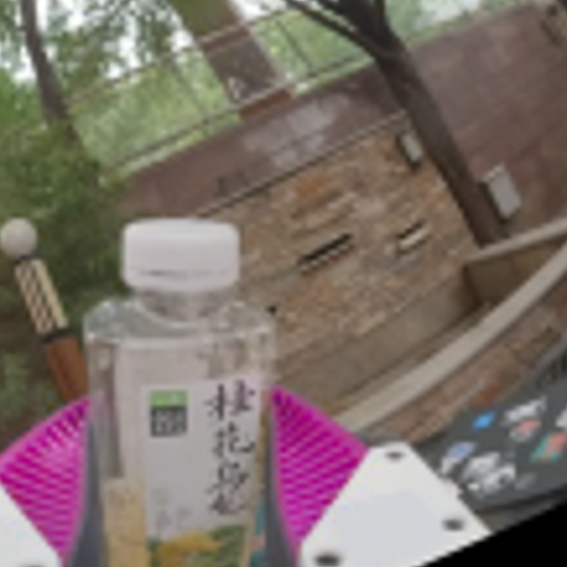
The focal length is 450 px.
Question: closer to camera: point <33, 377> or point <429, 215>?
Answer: Point <33, 377>

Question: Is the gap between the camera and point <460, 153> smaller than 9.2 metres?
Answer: Yes

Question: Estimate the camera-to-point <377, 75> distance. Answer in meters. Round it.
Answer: 3.7 metres

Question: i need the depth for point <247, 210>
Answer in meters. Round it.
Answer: 3.3 metres

